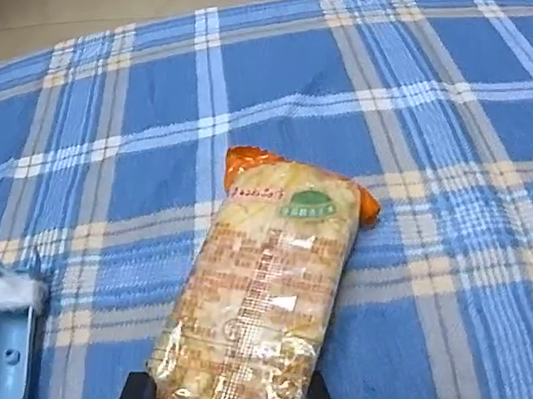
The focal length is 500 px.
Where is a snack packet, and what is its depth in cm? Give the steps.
Position in the image: (235, 354)
Edges: (171, 314), (319, 349)
Size in the image = √((319 - 171)² + (349 - 314)²) = 152 px
True size ≈ 3.9 cm
Distance = focal length × true size / size in the image = 500 × 3.9 / 152 = 12.8 cm
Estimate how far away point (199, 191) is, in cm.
18.3
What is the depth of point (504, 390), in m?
0.119
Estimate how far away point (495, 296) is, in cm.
13.4
